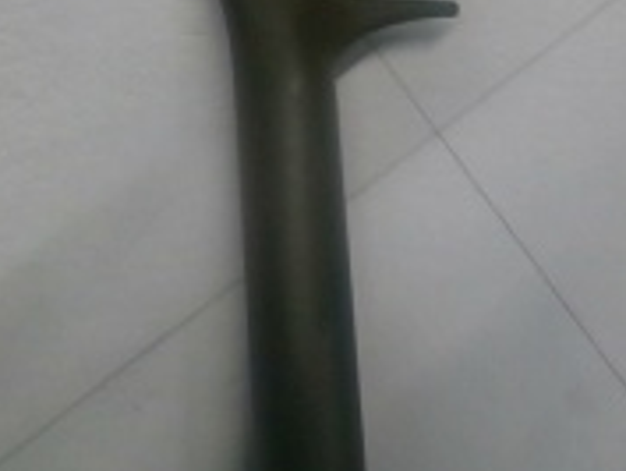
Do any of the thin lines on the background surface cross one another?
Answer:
Yes, two of the thin lines cross in the upper right part of the image.
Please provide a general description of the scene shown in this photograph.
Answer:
A dark, smooth, elongated object extends from the top edge to the bottom edge of the image, with a curved projection branching to the right near the top. It appears against a pale grey surface crossed by thin, dark straight lines that resemble joints between tiles. The image is somewhat blurry, and no other distinct objects are visible.
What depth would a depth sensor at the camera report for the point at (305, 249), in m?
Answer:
0.141 metres
